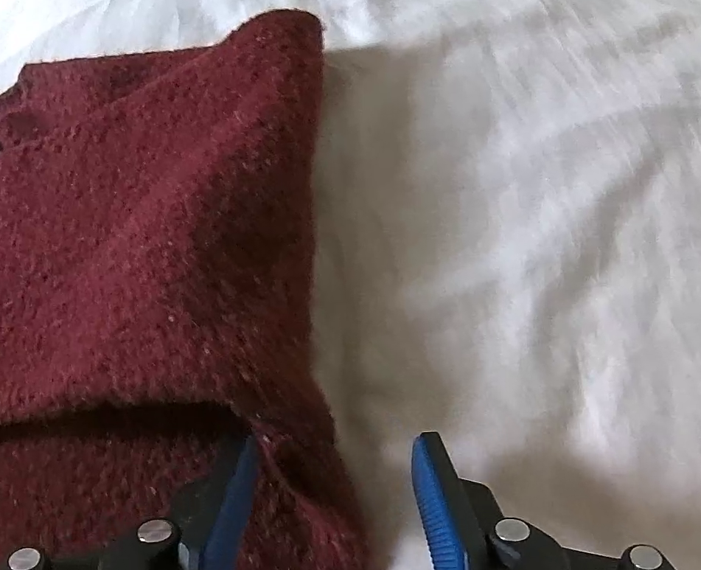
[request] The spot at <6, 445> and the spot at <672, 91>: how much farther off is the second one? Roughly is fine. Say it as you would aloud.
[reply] sixty millimetres
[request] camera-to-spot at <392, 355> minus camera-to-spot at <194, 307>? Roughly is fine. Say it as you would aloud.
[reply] twenty-two millimetres
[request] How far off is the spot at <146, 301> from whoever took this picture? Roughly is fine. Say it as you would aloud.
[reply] one hundred twenty-eight millimetres
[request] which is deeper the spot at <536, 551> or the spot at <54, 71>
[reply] the spot at <54, 71>
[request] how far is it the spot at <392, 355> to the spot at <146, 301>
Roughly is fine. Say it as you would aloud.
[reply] eighty millimetres
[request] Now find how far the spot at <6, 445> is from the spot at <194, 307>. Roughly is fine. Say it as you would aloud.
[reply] one hundred two millimetres
